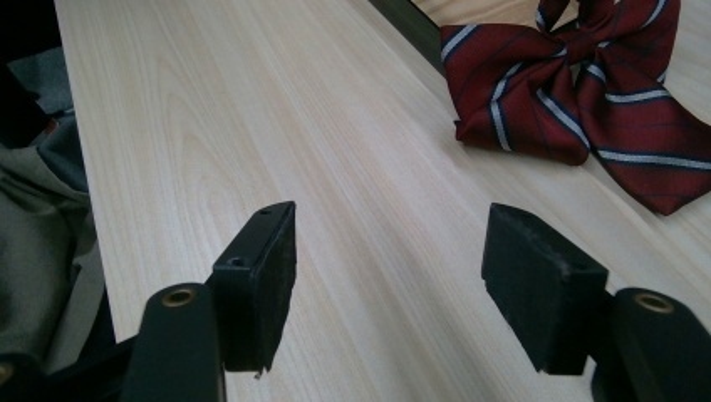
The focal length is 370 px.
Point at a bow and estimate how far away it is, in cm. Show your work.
Position in the image: (542, 113)
Opposite edges: (456, 107), (683, 107)
Size in the image = 683 − 456 = 227 px
Real size ≈ 11.3 cm
Depth = focal length × real size ÷ size in the image = 370 × 11.3 ÷ 227 = 18.4 cm
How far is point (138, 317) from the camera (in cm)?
18.8
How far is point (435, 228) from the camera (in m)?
0.187
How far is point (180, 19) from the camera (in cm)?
29.4
